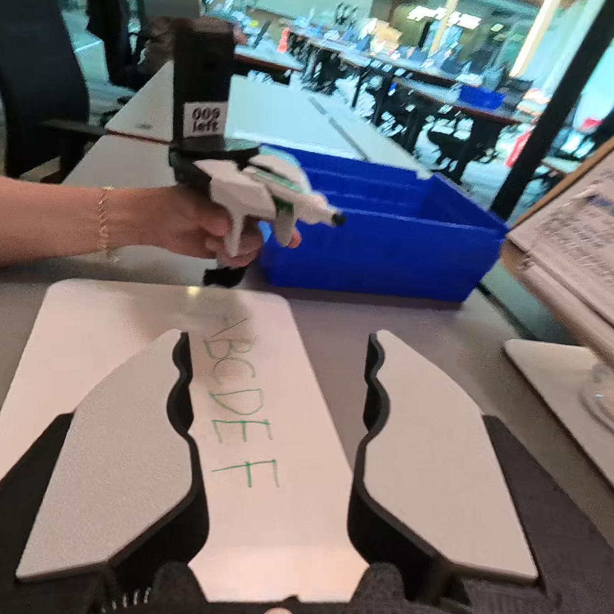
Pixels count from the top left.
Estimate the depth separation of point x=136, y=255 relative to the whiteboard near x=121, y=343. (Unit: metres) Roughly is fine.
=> Looks like 0.12 metres.
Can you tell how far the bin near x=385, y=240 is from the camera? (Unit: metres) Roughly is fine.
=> The depth is 0.45 metres.
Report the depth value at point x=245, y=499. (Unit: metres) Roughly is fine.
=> It's 0.24 metres away.
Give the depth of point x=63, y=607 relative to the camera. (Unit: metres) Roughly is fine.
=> Point x=63, y=607 sits about 0.05 metres away.
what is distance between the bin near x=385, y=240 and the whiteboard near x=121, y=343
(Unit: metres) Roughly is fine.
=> That's roughly 0.29 metres.
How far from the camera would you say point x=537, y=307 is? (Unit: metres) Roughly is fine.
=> Close to 0.60 metres.
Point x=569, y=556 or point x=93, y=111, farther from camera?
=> Point x=93, y=111 is more distant.
